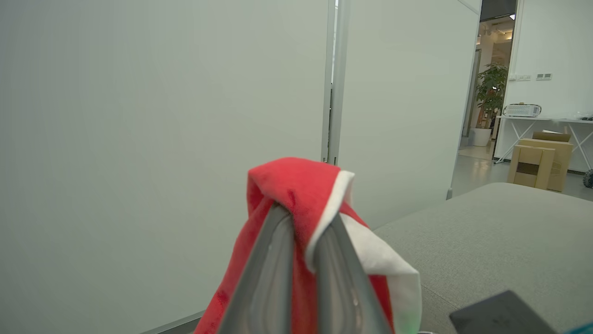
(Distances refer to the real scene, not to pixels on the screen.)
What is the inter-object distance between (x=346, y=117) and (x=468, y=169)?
3310mm

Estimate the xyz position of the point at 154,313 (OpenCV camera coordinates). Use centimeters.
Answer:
(-37.7, 41.0, 57.6)

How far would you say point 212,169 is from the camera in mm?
591

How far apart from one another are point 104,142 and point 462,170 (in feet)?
12.560

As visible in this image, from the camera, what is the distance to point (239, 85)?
1.925ft

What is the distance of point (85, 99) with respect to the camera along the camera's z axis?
16.68 inches

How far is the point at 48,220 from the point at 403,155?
3.863 feet

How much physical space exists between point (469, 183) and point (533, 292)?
8.927 feet

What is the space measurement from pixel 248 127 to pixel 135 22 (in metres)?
0.327

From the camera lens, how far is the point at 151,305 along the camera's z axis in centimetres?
56.9

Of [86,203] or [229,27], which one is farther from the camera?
[229,27]

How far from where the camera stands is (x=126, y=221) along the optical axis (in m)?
0.505

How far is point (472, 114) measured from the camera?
4.451 meters

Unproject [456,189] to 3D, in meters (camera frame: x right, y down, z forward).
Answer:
(1.687, 0.325, 2.359)

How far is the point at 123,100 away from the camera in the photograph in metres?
0.460

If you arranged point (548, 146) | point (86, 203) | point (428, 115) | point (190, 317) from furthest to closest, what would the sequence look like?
point (548, 146) > point (428, 115) > point (190, 317) > point (86, 203)

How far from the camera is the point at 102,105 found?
441 mm

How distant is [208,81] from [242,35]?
15.0 cm

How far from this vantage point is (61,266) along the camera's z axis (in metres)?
0.450

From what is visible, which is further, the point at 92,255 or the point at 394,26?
the point at 394,26

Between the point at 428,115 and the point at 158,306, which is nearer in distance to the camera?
the point at 158,306

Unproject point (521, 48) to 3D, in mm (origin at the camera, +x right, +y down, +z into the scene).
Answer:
(3284, -1611, 3128)

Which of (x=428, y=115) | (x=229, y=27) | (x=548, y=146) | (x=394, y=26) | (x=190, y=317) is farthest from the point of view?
(x=548, y=146)
